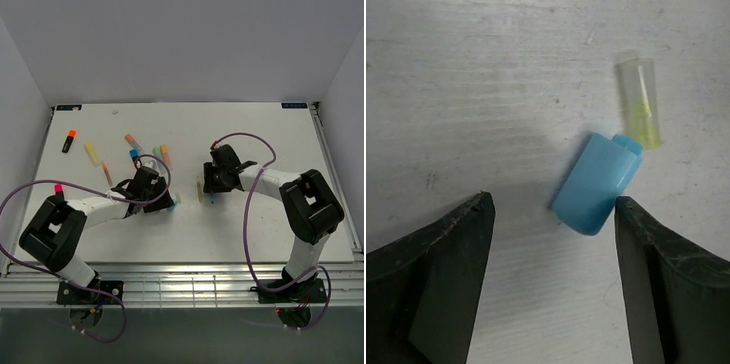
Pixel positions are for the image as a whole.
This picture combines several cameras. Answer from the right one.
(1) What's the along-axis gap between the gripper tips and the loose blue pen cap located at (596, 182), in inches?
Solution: 0.3 in
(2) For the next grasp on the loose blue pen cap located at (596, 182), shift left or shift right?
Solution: right
